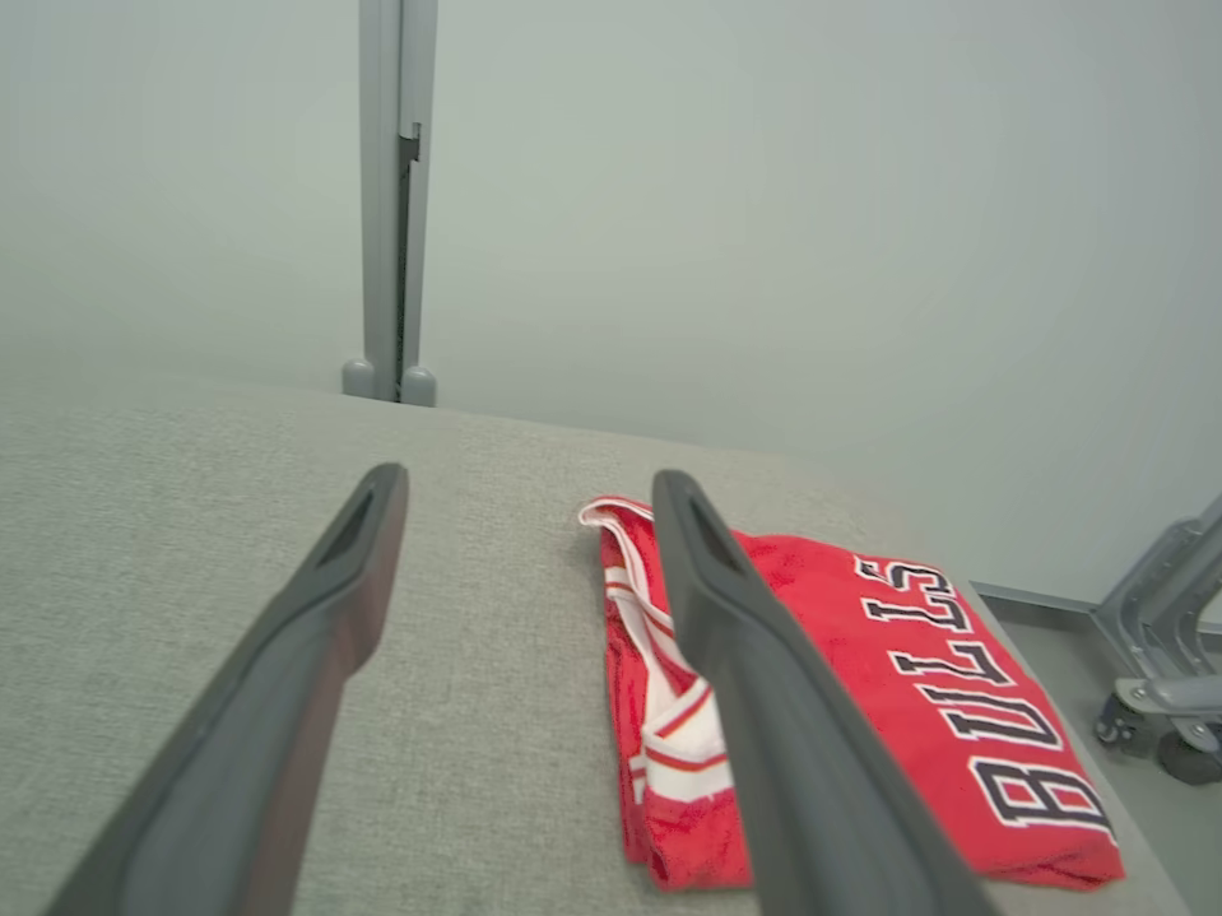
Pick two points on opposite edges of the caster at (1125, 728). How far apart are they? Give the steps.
Physical size ≈ 6.5 cm
Opposite edges: (1099, 715), (1153, 742)
Apparent size = √((1153 - 1099)² + (742 - 715)²) = 60 px
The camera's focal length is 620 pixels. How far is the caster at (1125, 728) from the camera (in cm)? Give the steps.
Distance from the camera = focal length × physical size / apparent size = 620 × 6.5 / 60 = 67.2 cm
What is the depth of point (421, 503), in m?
0.344
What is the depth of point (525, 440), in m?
0.428
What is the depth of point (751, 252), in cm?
61.9
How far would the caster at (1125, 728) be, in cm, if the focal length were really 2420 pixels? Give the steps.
Distance from the camera = focal length × physical size / apparent size = 2420 × 6.5 / 60 = 262.2 cm
